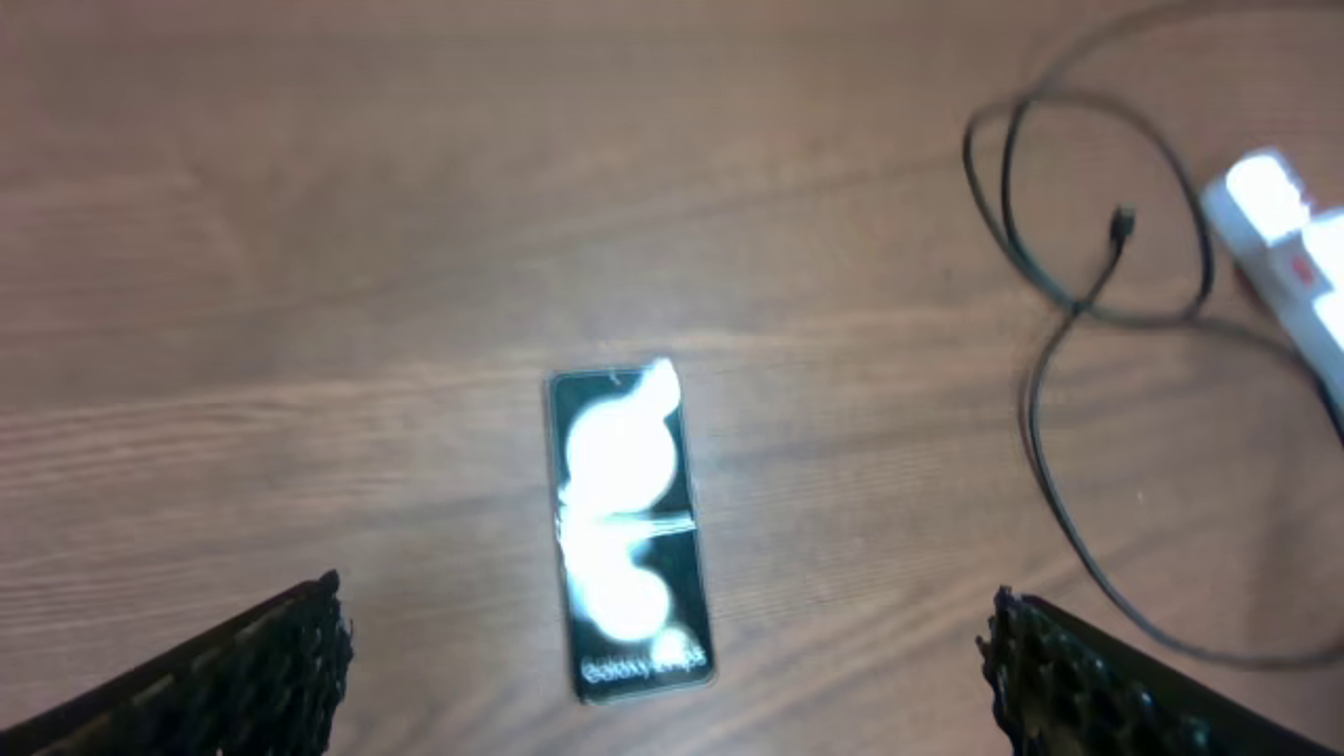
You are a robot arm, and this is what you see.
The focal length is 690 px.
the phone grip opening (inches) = 2.9
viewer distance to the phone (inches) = 13.3
